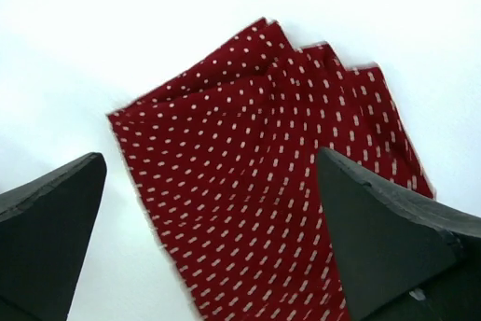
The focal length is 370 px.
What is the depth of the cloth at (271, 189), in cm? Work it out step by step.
Actual size ≈ 22.1 cm
Edges: (165, 248), (399, 120)
Size in the image = sqrt((399 - 165)^2 + (248 - 120)^2) = 267 px
Distance from the camera = focal length * actual size / size in the image = 370 * 22.1 / 267 = 30.6 cm
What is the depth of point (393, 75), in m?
0.296
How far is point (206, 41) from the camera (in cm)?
33.0
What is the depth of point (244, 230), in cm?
30.5
